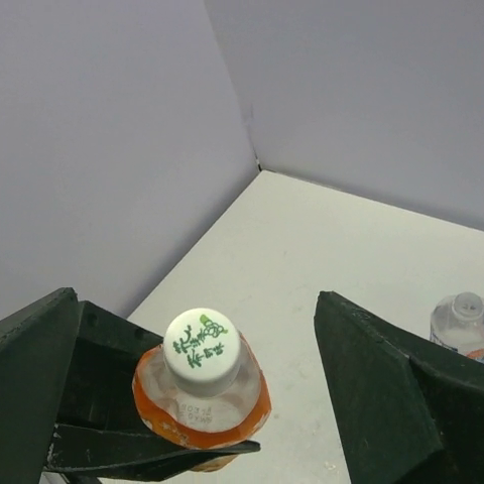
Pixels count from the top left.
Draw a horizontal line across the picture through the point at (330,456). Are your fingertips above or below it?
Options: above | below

above

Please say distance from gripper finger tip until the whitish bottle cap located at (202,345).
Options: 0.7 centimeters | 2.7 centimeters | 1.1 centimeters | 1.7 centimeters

2.7 centimeters

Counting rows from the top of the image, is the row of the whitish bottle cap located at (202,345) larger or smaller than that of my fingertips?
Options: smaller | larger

larger

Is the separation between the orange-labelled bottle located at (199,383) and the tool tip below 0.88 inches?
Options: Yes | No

No

